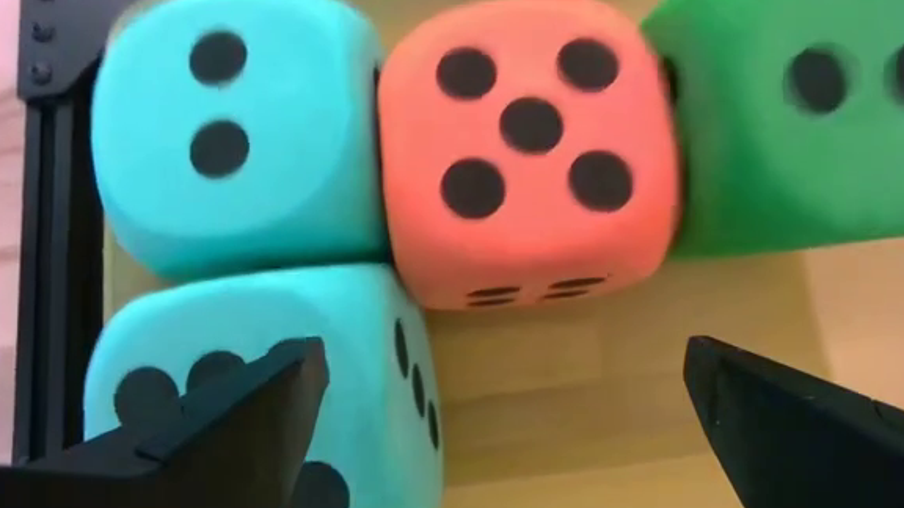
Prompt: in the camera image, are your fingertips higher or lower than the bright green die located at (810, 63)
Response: lower

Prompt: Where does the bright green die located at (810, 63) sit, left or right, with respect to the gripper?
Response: right

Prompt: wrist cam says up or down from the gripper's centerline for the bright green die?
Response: up

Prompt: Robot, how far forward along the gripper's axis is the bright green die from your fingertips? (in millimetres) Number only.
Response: 34

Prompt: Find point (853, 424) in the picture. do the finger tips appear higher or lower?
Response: higher

